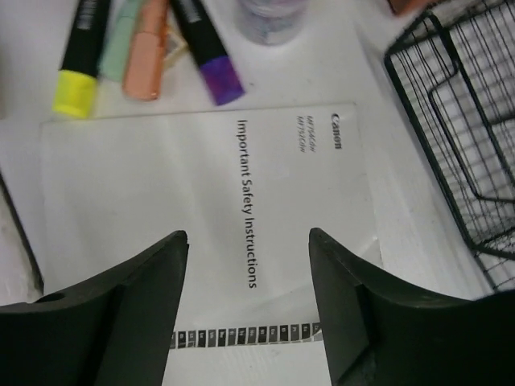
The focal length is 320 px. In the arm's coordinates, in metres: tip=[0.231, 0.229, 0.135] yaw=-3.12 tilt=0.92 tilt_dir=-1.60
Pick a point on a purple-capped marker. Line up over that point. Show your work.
Purple-capped marker: pixel (212, 58)
Going straight down, the gripper lands at: (244, 225)
Offset right in the image ~ -0.025 m
Offset up in the image ~ 0.131 m
Image right, in the arm's axes = (cos(yaw), sin(yaw)) = (cos(-3.12), sin(-3.12)) = (-1.000, -0.022)
Image up, in the arm's axes = (-sin(yaw), cos(yaw)) = (0.022, -1.000)
Move = offset right * image right + offset up * image up = -0.025 * (-1.000, -0.022) + 0.131 * (0.022, -1.000) = (0.028, -0.130) m
New position = tip + move = (0.231, 0.229) + (0.028, -0.130) = (0.259, 0.099) m
Length of the move = sqrt(0.028**2 + (-0.130)**2) = 0.133 m
Lined up before the move (within 0.02 m)? 0.133 >= 0.02, so no
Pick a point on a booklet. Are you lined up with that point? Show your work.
Booklet: pixel (245, 180)
Going straight down, the gripper lands at: (244, 225)
Offset right in the image ~ 0.001 m
Offset up in the image ~ 0.037 m
Image right, in the arm's axes = (cos(yaw), sin(yaw)) = (cos(-3.12), sin(-3.12)) = (-1.000, -0.022)
Image up, in the arm's axes = (-sin(yaw), cos(yaw)) = (0.022, -1.000)
Move = offset right * image right + offset up * image up = 0.001 * (-1.000, -0.022) + 0.037 * (0.022, -1.000) = (0.000, -0.037) m
New position = tip + move = (0.231, 0.229) + (0.000, -0.037) = (0.231, 0.192) m
Length of the move = sqrt(0.000**2 + (-0.037)**2) = 0.037 m
Lined up (within 0.02 m)? 0.037 >= 0.02, so no
